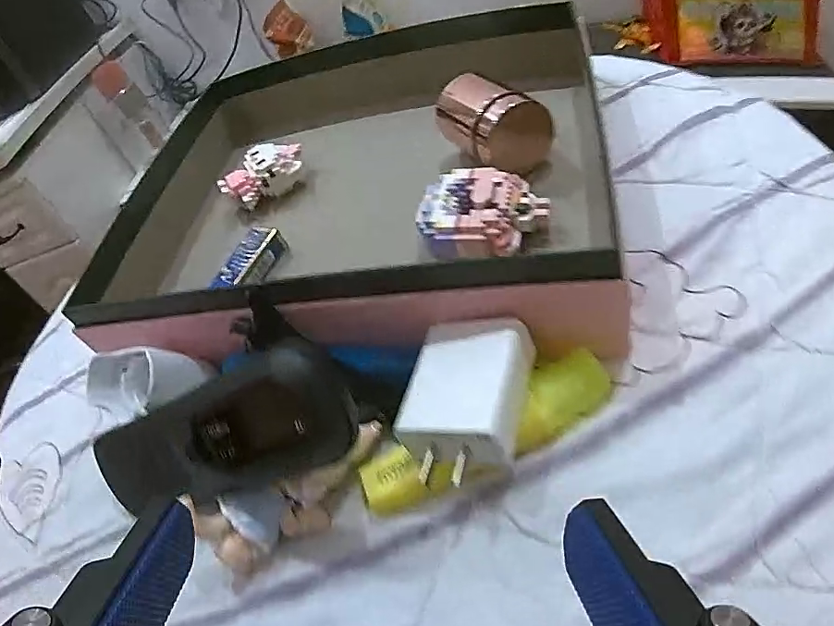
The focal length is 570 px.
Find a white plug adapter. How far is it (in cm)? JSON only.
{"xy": [471, 405], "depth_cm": 18.8}
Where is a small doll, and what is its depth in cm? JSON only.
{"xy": [256, 511], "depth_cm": 21.0}
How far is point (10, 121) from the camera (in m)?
0.944
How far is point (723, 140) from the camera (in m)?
0.255
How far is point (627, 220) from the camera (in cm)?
25.2
